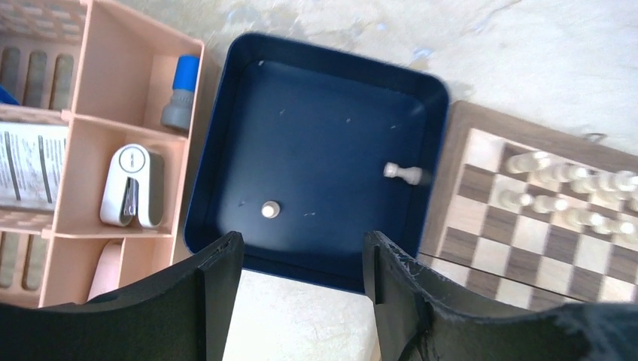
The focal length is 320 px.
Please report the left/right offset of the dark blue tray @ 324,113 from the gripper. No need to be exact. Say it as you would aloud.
Right by one centimetre
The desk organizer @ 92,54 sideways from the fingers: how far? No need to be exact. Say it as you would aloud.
Left by fifteen centimetres
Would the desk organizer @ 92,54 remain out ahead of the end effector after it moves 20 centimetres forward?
No
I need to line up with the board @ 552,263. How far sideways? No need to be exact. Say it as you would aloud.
Right by twenty-two centimetres
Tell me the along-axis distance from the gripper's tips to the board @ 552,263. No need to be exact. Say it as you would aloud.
Six centimetres
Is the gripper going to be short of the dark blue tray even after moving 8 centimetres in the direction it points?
Yes
